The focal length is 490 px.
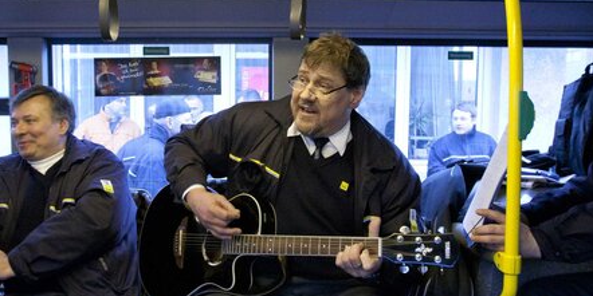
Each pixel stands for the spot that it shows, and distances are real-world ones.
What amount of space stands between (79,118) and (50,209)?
1360mm

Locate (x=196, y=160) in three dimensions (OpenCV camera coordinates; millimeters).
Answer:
(-482, 57, 2392)

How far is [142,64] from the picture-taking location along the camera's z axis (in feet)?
11.5

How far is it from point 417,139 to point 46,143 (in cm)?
250

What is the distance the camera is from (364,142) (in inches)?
93.6

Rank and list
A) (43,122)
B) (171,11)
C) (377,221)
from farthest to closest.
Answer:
(171,11) > (43,122) > (377,221)

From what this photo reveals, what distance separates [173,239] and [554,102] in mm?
3000

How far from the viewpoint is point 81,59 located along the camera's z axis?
359 cm

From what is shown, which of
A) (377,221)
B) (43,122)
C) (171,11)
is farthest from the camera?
(171,11)

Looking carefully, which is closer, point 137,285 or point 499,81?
point 137,285

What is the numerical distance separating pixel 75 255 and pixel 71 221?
151 millimetres

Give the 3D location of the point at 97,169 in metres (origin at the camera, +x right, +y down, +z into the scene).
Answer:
(-1.00, 0.11, 2.52)

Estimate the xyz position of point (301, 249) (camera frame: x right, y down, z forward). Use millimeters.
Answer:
(22, 434, 2108)

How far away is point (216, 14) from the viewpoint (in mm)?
3158

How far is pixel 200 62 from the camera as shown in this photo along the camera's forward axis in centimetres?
349

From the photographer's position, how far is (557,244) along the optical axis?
181 centimetres

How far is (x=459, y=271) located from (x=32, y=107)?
2236 mm

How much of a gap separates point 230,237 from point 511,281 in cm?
115

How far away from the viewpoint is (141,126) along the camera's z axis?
3.64 meters

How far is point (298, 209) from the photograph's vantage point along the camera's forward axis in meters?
2.33

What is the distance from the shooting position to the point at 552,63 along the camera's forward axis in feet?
12.0

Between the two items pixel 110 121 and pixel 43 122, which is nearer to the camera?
pixel 43 122

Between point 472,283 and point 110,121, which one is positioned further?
point 110,121
